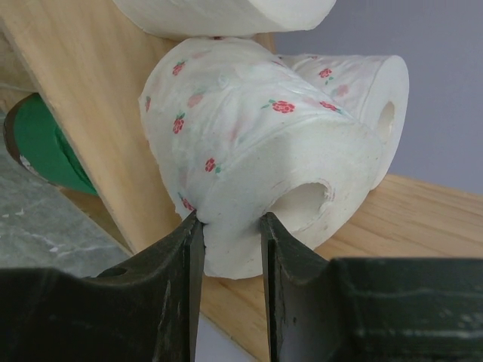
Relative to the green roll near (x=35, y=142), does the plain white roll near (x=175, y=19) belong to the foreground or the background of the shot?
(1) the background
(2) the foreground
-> (2)
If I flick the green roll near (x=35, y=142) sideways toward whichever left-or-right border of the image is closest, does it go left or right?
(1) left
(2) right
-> (1)
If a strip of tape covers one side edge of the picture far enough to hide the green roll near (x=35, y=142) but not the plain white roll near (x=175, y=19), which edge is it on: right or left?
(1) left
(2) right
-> (1)
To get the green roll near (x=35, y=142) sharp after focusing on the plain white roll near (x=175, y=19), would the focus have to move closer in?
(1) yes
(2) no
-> (2)
